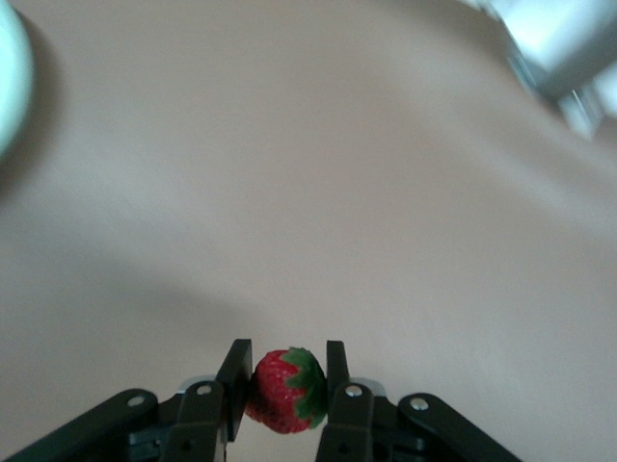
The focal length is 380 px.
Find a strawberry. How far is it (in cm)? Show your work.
Pixel: (287, 392)
Edges: (286, 350), (286, 432)
Size in the image = 432 − 350 = 82 px
Actual size ≈ 2.8 cm
Depth = focal length × actual size ÷ size in the image = 380 × 2.8 ÷ 82 = 13.0 cm
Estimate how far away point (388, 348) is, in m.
0.272
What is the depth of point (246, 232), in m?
0.277
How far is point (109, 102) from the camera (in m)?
0.285
